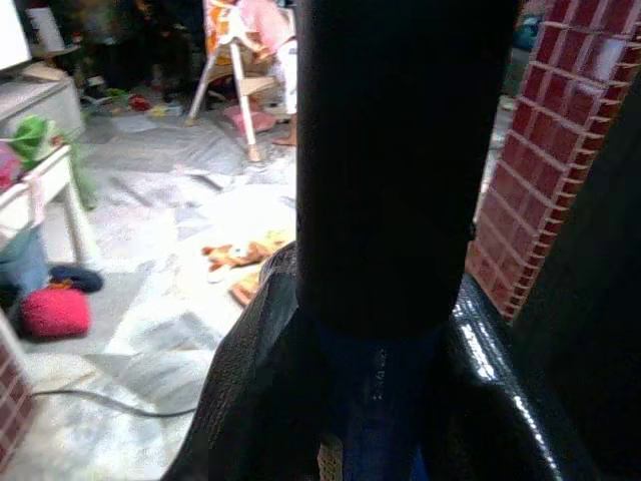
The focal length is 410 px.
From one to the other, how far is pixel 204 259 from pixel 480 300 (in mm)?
1406

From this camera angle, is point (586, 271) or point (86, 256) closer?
point (586, 271)

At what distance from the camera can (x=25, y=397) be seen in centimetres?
88.5

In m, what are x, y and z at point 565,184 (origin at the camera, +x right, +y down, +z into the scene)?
(0.314, -0.063, 0.523)

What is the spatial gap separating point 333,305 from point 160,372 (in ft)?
3.60

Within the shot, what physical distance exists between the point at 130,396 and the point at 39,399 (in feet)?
0.66

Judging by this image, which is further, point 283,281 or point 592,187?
point 592,187

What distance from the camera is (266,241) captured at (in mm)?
1449

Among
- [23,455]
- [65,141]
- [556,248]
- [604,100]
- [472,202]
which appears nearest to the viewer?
[472,202]

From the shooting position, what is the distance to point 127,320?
45.52 inches

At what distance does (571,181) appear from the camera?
20.23 inches

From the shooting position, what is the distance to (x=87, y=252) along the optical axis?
1.26 meters

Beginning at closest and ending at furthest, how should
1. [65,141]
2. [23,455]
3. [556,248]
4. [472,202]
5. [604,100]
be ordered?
[472,202] → [604,100] → [556,248] → [23,455] → [65,141]

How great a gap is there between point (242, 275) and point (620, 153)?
3.543 feet

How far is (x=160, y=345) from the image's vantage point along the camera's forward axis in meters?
1.09

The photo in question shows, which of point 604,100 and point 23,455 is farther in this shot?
point 23,455

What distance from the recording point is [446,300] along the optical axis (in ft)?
0.19

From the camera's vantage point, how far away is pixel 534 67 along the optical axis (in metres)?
0.58

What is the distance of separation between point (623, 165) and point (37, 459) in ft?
3.76

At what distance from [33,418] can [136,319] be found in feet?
1.06

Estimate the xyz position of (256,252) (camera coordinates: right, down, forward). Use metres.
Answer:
(-0.219, 0.060, 1.391)

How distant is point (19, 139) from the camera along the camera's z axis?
100.4 centimetres

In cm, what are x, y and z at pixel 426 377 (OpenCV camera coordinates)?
(1.7, 2.3, 6.5)
